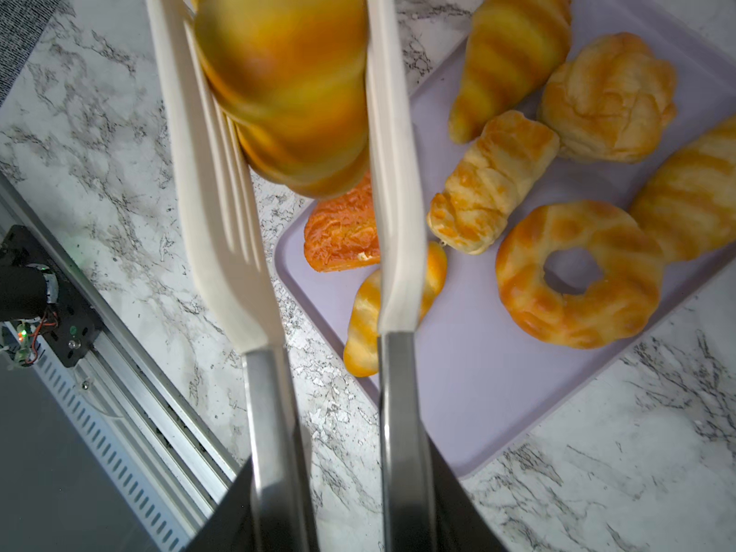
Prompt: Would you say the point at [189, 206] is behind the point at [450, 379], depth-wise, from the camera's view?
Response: nope

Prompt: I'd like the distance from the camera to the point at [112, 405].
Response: I'd estimate 35.7cm.

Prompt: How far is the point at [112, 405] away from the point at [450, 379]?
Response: About 39.3cm, straight-line.

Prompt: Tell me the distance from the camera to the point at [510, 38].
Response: I'd say 24.2cm.

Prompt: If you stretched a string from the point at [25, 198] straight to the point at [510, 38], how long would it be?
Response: About 61.7cm apart.

